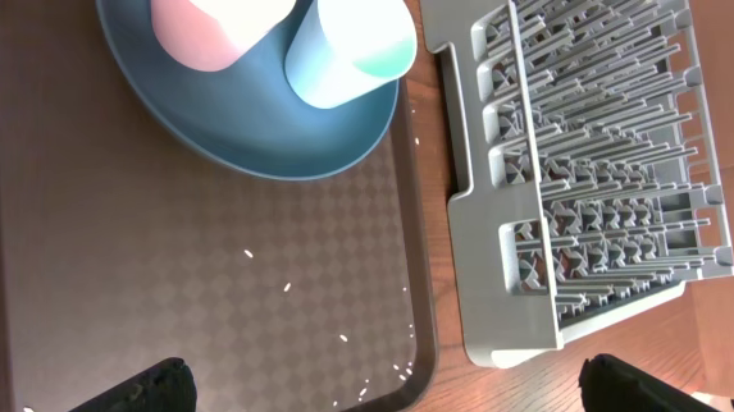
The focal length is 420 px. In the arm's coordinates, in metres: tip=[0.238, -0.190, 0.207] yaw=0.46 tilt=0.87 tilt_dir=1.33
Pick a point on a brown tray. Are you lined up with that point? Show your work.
Brown tray: at (204, 294)
Where the gripper would land if lowered straight down: (177, 326)
Error right in the image: about 0.015 m
Error up in the image: about 0.021 m
Image right, in the arm's axes = (cos(yaw), sin(yaw)) = (cos(0.46), sin(0.46)) = (0.896, 0.444)
Image up, in the arm's axes = (-sin(yaw), cos(yaw)) = (-0.444, 0.896)
Move = error right * image right + error up * image up = 0.015 * (0.896, 0.444) + 0.021 * (-0.444, 0.896) = (0.004, 0.025) m
Target = tip + move = (0.238, -0.190) + (0.004, 0.025) = (0.242, -0.165) m
Length of the move = sqrt(0.004^2 + 0.025^2) = 0.025 m
Lined up (within 0.02 m)? 0.025 >= 0.02, so no
